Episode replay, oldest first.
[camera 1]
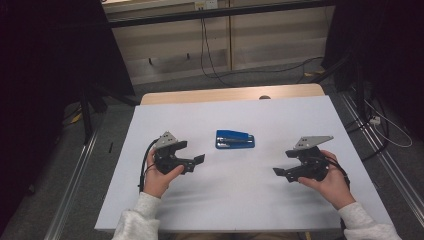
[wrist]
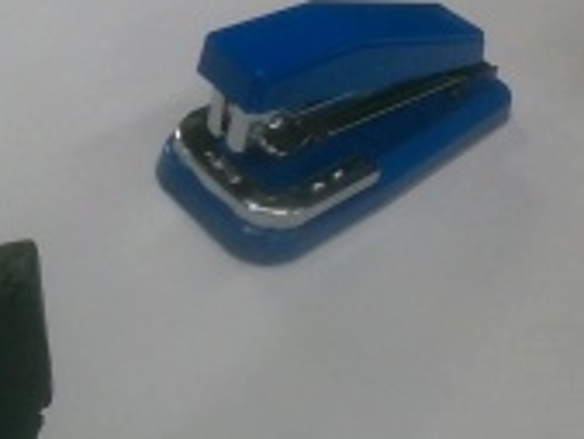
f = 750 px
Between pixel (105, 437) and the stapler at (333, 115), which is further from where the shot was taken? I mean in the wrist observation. the stapler at (333, 115)
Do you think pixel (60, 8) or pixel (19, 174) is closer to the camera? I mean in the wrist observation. pixel (19, 174)
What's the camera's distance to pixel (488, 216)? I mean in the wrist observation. about 25.0 centimetres
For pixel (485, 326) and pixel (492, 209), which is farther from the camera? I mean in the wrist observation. pixel (492, 209)
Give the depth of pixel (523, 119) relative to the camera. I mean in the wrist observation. about 29.2 centimetres
